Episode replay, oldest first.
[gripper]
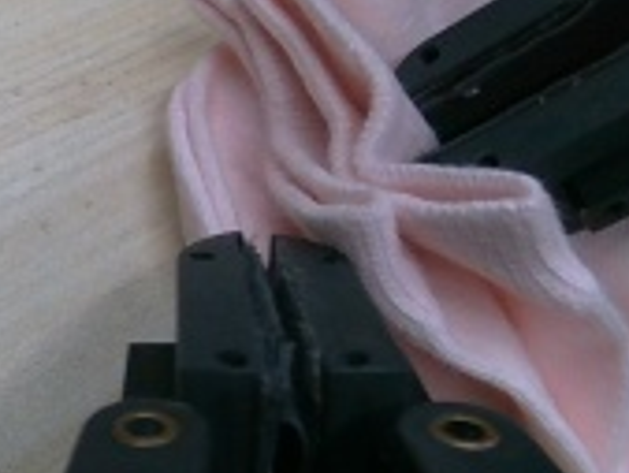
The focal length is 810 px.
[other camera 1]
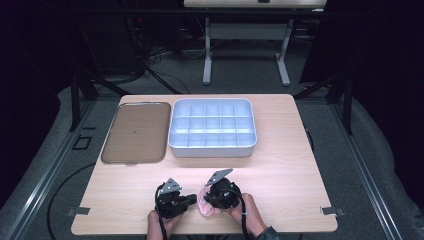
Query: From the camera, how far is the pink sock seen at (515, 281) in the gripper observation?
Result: About 4.1 in.
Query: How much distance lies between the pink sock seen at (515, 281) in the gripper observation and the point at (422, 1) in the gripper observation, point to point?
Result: Looks like 2.4 in.
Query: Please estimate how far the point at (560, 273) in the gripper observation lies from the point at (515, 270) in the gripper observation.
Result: Around 0.2 in, point to point.
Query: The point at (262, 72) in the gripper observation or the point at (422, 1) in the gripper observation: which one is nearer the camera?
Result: The closer one is the point at (262, 72) in the gripper observation.
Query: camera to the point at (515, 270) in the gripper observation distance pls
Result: 4.1 in.
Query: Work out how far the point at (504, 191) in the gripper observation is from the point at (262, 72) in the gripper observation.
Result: approx 1.6 in
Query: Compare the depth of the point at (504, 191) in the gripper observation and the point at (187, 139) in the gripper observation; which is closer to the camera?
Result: The point at (504, 191) in the gripper observation, I think.
